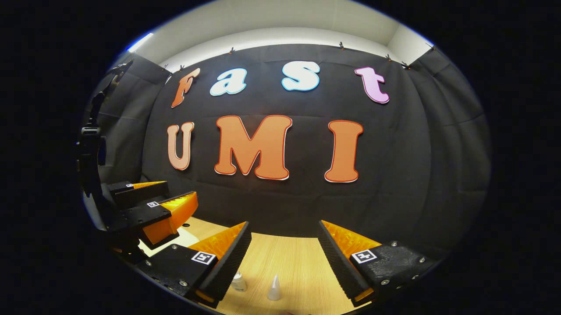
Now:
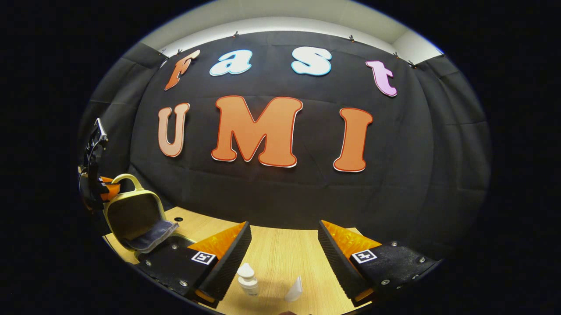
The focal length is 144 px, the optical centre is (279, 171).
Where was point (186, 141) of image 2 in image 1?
[193, 157]
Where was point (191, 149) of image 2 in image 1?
[197, 163]
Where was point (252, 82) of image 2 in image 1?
[247, 102]
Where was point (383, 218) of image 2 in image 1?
[382, 226]
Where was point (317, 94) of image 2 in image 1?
[306, 109]
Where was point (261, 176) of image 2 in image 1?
[258, 187]
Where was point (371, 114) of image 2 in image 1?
[361, 125]
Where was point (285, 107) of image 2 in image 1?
[277, 125]
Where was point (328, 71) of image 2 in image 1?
[316, 85]
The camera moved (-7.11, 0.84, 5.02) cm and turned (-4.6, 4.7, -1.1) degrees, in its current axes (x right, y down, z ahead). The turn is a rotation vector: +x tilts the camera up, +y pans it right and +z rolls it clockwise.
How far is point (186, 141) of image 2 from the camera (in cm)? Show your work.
Match in image 1: (193, 157)
Lens distortion: too large to triangulate
Depth by eye ≈ 54.0 cm
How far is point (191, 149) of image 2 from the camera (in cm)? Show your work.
Match in image 1: (197, 163)
Lens distortion: too large to triangulate
Depth by eye ≈ 54.7 cm
